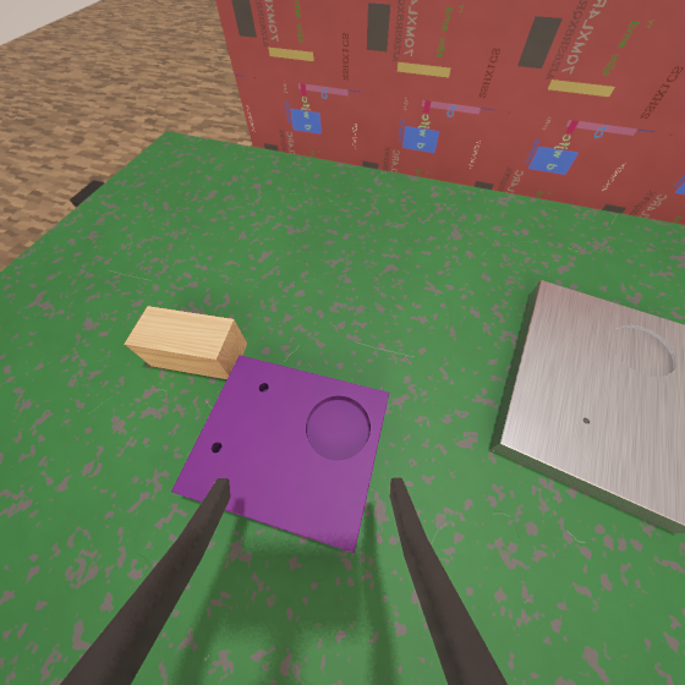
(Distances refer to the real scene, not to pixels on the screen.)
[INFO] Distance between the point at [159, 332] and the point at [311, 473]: 14 centimeters
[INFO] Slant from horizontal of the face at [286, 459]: 0°
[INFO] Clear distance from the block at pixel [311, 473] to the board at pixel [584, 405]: 7 centimeters
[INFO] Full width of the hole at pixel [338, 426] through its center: 4 centimeters
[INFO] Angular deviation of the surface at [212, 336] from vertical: 90°
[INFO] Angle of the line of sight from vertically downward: 30°
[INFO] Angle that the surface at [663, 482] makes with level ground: 0°
